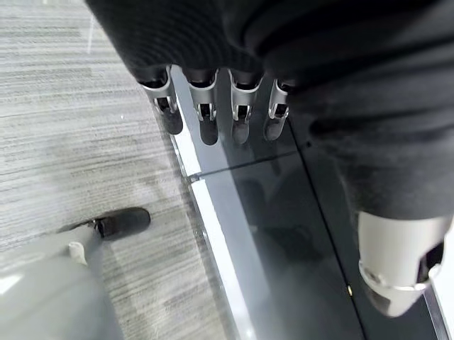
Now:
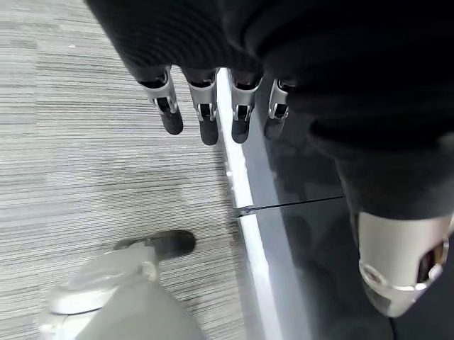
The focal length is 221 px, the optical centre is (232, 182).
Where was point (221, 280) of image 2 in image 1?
[182, 249]
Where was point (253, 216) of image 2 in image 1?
[202, 182]
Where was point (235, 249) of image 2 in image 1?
[194, 219]
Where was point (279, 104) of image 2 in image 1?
on the gripper
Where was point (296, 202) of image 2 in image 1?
[245, 164]
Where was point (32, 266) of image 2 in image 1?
out of view
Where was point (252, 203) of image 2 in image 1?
[200, 170]
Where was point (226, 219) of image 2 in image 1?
[181, 190]
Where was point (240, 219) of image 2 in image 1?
[191, 186]
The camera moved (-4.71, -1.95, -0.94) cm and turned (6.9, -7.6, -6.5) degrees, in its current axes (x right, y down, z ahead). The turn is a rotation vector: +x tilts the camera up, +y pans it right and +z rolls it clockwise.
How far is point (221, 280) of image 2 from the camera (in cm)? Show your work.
Match in image 1: (182, 249)
Lens distortion: small
Without the rotation = (182, 249) rotated by (-6.9, 7.6, 6.5) degrees = (202, 273)
Disparity in x = 202 - 221 = -19 px
Pixels from centre = 202 - 232 = -30 px
Depth = (focal length × move right - pixels from centre × move ahead) / disparity = (221 × (-4.71) - (-30) × (-0.94)) / (-19) = (-1040.91 - 28.2) / (-19) = -1069.11 / (-19) = 56.3 cm
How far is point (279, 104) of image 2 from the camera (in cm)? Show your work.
Match in image 1: it moves with the camera, so can't triangulate
Depth ≈ 14.5 cm
